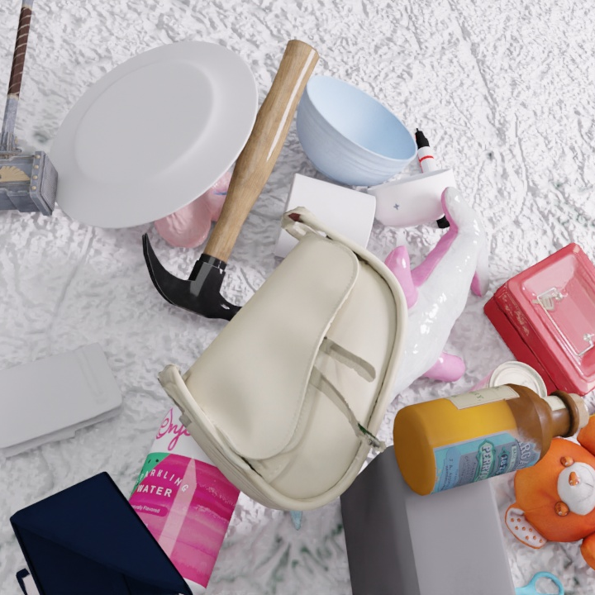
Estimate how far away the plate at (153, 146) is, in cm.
78.2
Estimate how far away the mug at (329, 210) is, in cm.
83.9
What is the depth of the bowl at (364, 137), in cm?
88.4
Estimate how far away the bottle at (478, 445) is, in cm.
59.5
